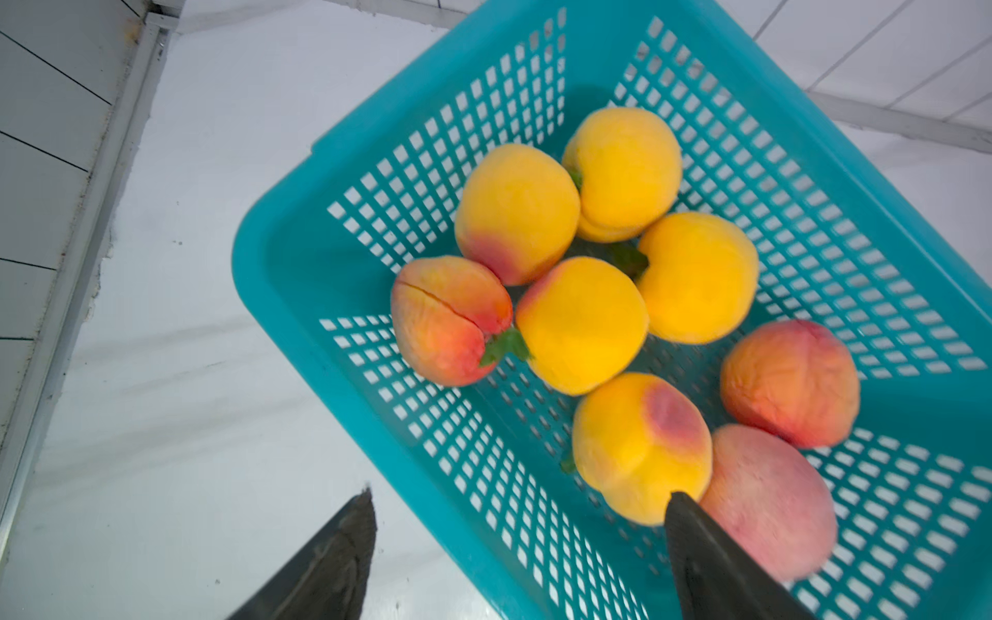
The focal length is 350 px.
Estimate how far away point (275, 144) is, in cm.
26.5
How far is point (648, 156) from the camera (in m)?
0.20
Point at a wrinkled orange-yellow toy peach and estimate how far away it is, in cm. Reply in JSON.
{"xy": [642, 448], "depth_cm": 18.2}
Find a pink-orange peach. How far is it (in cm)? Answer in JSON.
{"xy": [452, 306], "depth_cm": 18.2}
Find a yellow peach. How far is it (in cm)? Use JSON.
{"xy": [518, 210], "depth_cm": 18.8}
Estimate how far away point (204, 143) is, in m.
0.26
